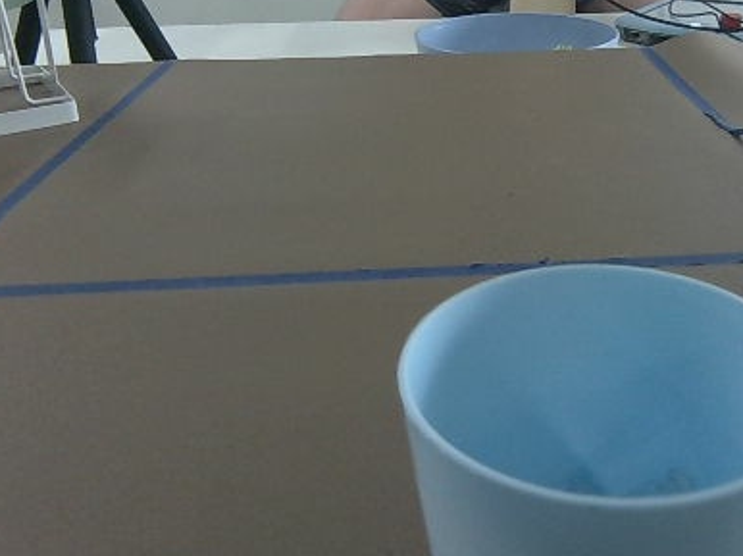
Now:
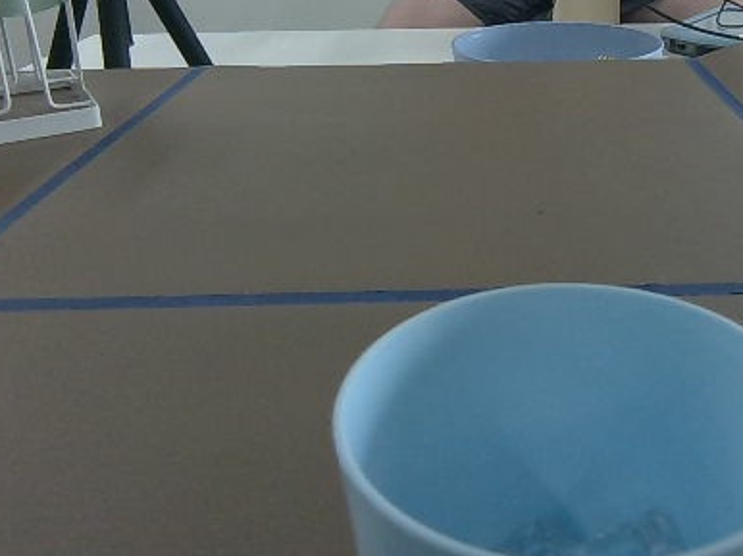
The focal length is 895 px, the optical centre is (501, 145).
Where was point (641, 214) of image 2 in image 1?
[605, 195]
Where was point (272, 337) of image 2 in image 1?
[269, 314]
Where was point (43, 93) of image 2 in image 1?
[17, 88]
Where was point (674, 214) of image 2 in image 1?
[635, 194]
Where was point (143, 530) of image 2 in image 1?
[169, 485]
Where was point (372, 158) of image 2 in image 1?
[347, 147]
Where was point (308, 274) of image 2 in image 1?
[297, 256]
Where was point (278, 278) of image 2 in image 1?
[268, 260]
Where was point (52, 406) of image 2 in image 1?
[68, 381]
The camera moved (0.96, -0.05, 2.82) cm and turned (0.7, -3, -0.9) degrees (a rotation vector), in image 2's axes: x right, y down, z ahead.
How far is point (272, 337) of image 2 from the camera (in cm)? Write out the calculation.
In image 1: (269, 314)
Lens distortion: small
With the camera's turn undone = (269, 314) rotated by (-0.7, 3, 0.9) degrees = (315, 320)
Disparity in x = 315 - 272 = 43 px
Pixels from centre = 315 - 501 = -186 px
Depth = (focal length * move right - pixels from centre * move ahead) / disparity = (895 * 0.96 - (-186) * 2.82) / 43 = (859.2 - (-524.52)) / 43 = 1383.72 / 43 = 32.2 cm
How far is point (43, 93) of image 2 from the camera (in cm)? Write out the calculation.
In image 1: (17, 88)
Lens distortion: small
With the camera's turn undone = (17, 88) rotated by (-0.7, 3, 0.9) degrees = (77, 93)
Disparity in x = 77 - 43 = 34 px
Pixels from centre = 77 - 501 = -424 px
Depth = (focal length * move right - pixels from centre * move ahead) / disparity = (895 * 0.96 - (-424) * 2.82) / 34 = (859.2 - (-1195.68)) / 34 = 2054.88 / 34 = 60.4 cm
